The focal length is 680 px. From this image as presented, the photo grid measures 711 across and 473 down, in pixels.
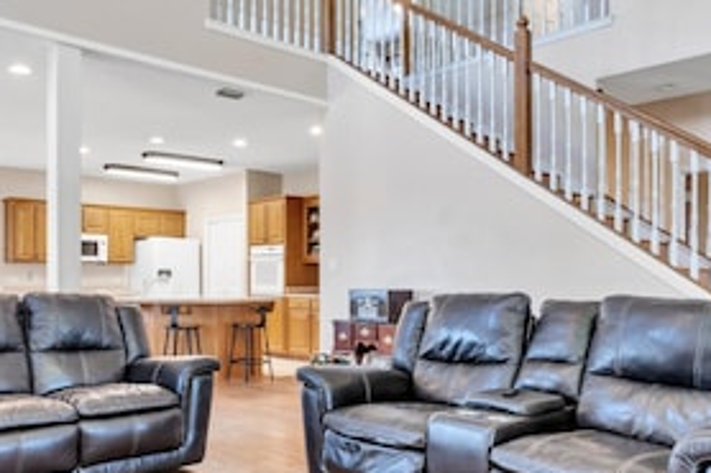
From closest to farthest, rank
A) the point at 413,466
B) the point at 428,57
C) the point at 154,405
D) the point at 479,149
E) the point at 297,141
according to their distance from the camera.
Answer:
the point at 413,466 < the point at 154,405 < the point at 479,149 < the point at 428,57 < the point at 297,141

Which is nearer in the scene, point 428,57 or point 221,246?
point 428,57

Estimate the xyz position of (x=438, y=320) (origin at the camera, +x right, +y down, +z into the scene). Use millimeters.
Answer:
(418, 451, 3568)

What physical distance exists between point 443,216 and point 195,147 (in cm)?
375

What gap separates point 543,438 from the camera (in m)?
2.62

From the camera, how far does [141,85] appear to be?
5.47 m

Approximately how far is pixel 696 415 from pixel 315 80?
14.6ft

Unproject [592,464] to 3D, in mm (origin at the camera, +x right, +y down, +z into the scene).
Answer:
(796, 783, 2335)

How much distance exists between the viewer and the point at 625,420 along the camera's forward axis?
2.75 metres

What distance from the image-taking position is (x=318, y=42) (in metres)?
6.29

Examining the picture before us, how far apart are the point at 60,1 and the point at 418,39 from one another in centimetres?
309

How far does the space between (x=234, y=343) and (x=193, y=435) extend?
13.1 ft

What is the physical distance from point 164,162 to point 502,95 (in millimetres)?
5060

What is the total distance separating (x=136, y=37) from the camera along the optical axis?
4865mm

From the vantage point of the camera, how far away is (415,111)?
5.53 m

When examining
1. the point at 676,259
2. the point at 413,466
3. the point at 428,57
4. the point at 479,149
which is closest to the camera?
the point at 413,466

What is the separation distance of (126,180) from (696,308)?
28.7ft

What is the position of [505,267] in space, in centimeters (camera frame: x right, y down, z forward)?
(103, 23, 485)

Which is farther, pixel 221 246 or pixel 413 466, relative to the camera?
pixel 221 246

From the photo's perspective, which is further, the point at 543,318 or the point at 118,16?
the point at 118,16

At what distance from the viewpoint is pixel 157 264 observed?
32.1 ft

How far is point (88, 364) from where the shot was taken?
3.74 meters

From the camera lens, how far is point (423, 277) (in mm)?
5399
